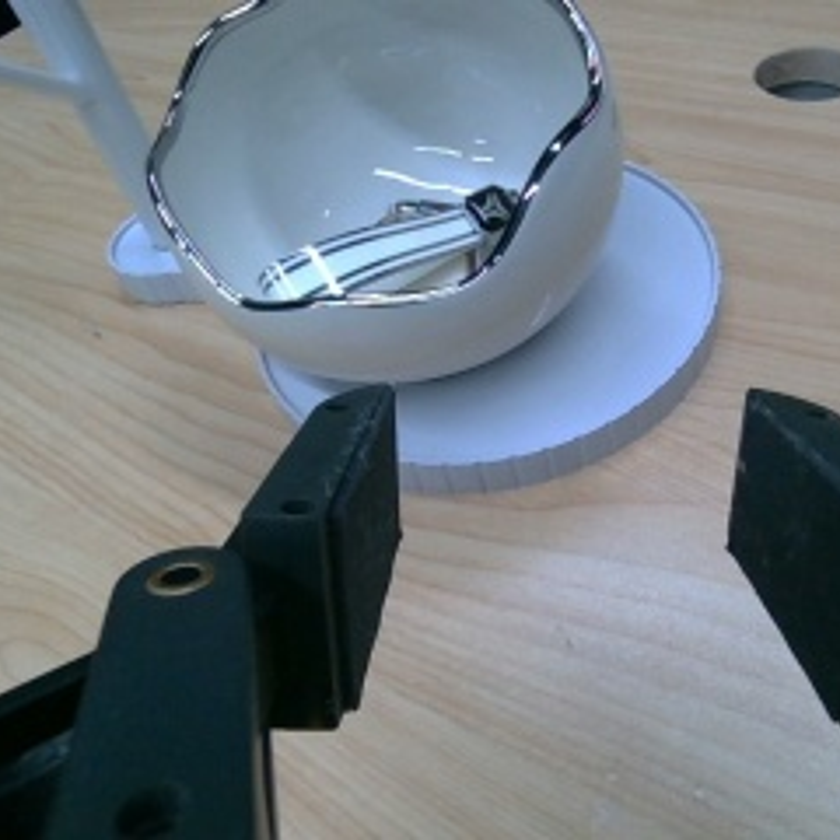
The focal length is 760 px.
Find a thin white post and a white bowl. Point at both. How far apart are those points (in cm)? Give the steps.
Thin white post: at (82, 68), depth: about 26.3 cm
White bowl: at (397, 194), depth: about 26.7 cm
Difference in the image plane: about 11.8 cm
Depth difference = 26.7 - 26.3 = 0.4 cm
Total distance = sqrt(difference in the image plane^2 + depth difference^2) = sqrt(11.8^2 + 0.4^2) = 11.8 cm
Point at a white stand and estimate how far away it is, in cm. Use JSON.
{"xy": [607, 369], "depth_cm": 23.9}
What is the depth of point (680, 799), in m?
0.173
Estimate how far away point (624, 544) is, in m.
0.216
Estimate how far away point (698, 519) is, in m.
0.217
